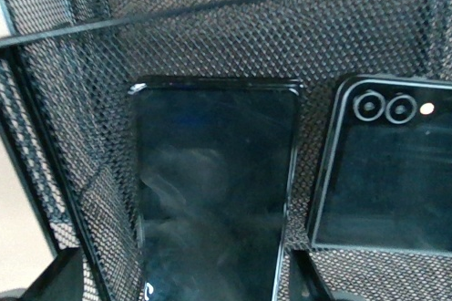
What 3D move, in the hand's own frame, puts the fingertips on the square black phone @ <412, 146>?
[1] left: 9.5 cm; up: 5.4 cm; back: 1.1 cm
[2] right: 9.5 cm; down: 5.4 cm; back: 1.1 cm
[3] right: 9.5 cm; up: 5.4 cm; back: 1.1 cm
[4] left: 9.5 cm; down: 5.4 cm; back: 1.1 cm
[3]
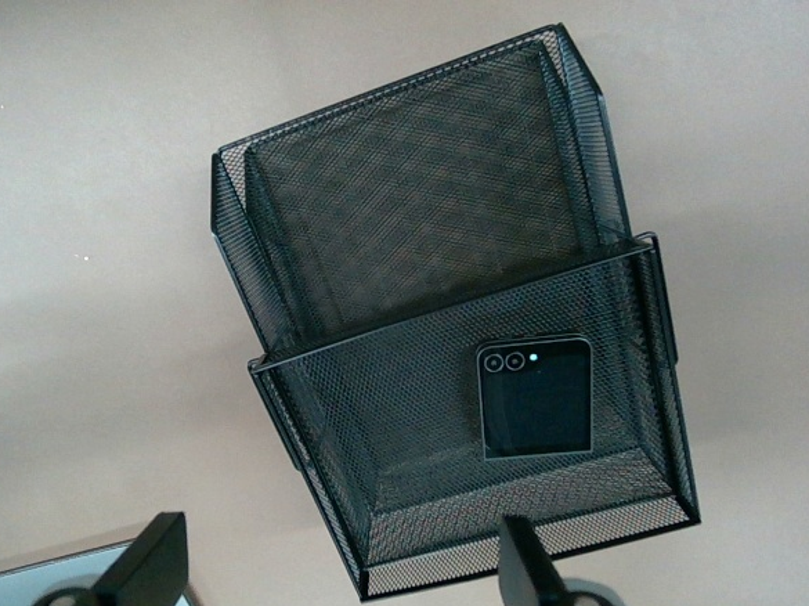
What 3D move, in the hand's own frame, puts the fingertips on the square black phone?
[1] right: 10.9 cm; up: 1.0 cm; forward: 17.6 cm
[2] left: 10.9 cm; up: 1.0 cm; forward: 17.6 cm
[1]
